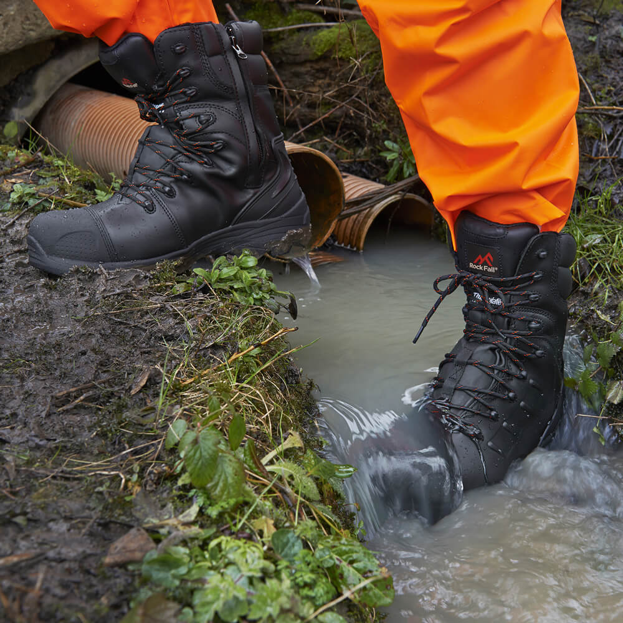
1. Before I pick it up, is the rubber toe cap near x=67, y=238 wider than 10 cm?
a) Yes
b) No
b
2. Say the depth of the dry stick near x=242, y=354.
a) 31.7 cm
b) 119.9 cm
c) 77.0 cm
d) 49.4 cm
c
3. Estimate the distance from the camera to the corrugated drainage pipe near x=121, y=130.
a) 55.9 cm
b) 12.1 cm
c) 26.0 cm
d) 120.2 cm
d
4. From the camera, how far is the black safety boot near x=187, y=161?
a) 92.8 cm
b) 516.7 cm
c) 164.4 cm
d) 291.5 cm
a
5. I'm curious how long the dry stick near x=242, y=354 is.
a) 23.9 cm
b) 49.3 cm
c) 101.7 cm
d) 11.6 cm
d
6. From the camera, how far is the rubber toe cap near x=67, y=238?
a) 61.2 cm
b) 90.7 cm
b
